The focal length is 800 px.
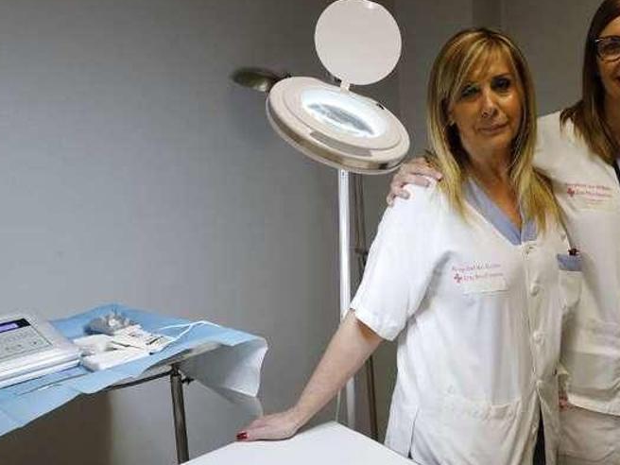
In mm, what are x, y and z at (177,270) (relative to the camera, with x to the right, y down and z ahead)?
(-327, 96, 2074)

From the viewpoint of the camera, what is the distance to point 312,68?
7.73ft

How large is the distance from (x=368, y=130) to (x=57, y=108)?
834 mm

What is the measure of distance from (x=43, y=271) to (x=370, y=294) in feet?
2.64

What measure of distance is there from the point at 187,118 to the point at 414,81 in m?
0.84

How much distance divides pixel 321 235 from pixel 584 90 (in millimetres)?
1052

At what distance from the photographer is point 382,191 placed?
260 cm

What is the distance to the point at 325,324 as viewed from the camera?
2.49 metres

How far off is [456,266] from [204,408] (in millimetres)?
1098

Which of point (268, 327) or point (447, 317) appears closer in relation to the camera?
point (447, 317)

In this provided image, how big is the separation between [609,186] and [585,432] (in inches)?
18.8

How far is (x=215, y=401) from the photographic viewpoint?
2.24 metres

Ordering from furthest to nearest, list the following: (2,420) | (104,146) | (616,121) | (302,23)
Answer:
(302,23), (104,146), (616,121), (2,420)

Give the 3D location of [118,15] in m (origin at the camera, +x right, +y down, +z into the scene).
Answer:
(-0.43, -0.49, 1.91)

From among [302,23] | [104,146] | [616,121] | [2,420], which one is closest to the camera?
[2,420]

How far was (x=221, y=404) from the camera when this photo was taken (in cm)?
225

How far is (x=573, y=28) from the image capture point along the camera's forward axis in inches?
90.1

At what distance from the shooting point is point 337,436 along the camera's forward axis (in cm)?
144

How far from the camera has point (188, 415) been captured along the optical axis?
7.17 ft

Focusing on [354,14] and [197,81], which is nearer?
[354,14]

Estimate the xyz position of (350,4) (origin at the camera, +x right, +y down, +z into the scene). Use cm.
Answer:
(7, -39, 139)

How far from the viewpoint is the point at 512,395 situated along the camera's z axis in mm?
1373

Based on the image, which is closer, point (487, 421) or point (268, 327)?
point (487, 421)
